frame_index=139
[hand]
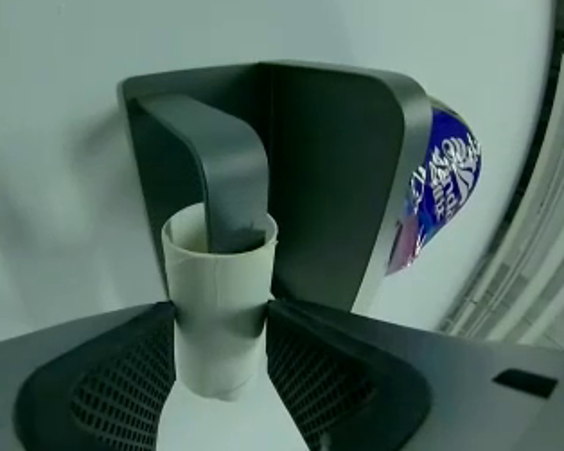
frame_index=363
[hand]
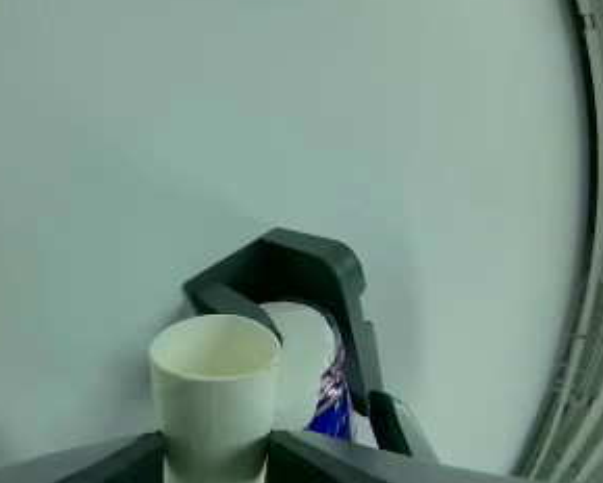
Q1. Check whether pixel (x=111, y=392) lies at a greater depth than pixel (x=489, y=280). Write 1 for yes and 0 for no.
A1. 0

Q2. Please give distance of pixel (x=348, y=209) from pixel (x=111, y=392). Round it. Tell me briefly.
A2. Roughly 28 cm.

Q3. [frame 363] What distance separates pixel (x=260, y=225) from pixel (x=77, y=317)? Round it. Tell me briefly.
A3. Somewhere around 16 cm.

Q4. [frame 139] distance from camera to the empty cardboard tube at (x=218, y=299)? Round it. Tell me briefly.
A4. Maybe 9 cm.

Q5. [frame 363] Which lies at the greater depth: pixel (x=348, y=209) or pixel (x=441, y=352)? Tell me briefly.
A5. pixel (x=441, y=352)

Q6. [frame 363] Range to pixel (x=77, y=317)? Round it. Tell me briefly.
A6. 18 cm, roughly.

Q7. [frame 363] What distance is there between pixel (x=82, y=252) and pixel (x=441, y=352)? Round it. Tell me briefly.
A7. That's roughly 54 cm.

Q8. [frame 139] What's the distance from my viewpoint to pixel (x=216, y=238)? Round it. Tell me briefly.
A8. It's 9 cm away.

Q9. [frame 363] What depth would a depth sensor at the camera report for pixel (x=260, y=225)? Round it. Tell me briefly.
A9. That's 27 cm.

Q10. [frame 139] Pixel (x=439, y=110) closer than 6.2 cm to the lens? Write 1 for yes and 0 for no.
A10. 0

